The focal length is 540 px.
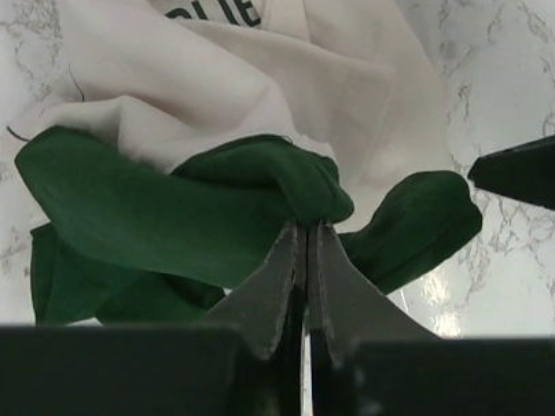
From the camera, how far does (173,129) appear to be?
0.901 feet

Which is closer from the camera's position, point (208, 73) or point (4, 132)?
point (208, 73)

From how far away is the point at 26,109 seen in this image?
36.2 centimetres

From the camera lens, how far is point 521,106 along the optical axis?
0.363m

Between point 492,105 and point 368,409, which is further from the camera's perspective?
point 492,105

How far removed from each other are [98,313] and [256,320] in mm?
280

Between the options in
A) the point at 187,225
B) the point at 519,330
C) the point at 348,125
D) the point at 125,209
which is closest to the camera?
the point at 187,225

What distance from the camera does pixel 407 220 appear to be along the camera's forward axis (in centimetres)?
17.8

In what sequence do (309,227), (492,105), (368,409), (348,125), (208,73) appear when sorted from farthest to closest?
(492,105), (348,125), (208,73), (309,227), (368,409)

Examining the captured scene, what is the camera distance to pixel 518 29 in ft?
1.160

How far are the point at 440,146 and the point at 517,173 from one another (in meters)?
0.138

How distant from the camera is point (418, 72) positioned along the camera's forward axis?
322 millimetres

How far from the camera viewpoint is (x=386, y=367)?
0.033 metres

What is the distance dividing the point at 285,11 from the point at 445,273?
0.708 feet

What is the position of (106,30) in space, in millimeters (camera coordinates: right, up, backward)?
(-88, 91, -276)

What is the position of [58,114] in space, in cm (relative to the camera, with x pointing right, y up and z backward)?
(-11.8, 5.1, -29.6)

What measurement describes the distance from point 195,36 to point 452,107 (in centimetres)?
18.6

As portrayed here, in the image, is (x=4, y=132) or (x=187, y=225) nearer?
(x=187, y=225)

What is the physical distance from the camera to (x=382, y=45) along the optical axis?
1.045 feet

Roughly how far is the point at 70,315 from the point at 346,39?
233 millimetres

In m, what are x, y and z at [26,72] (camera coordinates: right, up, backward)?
(-0.164, 0.090, -0.357)

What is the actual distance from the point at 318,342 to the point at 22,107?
1.139 ft

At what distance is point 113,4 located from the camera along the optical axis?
276mm
